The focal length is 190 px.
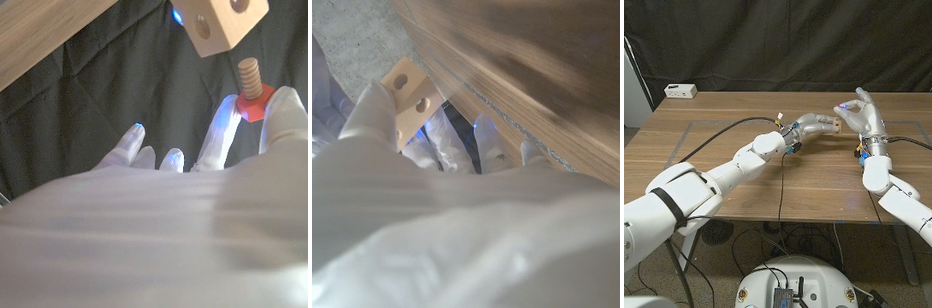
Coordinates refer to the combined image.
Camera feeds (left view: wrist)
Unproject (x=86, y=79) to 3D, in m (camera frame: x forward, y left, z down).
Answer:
(0.518, 0.168, -0.175)

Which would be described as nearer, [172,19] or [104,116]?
[172,19]

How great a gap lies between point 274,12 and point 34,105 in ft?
2.263

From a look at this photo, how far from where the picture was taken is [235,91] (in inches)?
22.16

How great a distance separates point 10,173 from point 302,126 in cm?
70.0

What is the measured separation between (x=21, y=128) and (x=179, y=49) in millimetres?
460

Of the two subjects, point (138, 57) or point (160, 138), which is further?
point (160, 138)

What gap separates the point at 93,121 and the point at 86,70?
119 millimetres

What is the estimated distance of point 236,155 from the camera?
644 mm

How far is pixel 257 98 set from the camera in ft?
0.360

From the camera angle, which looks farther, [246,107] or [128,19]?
[128,19]

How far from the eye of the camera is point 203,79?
0.540 metres

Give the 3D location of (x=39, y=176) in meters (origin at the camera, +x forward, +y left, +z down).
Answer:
(0.600, 0.330, 0.063)

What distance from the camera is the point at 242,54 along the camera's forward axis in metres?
0.535

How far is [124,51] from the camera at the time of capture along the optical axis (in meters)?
0.499

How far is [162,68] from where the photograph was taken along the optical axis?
0.517 m

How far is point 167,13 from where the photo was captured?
1.567 ft
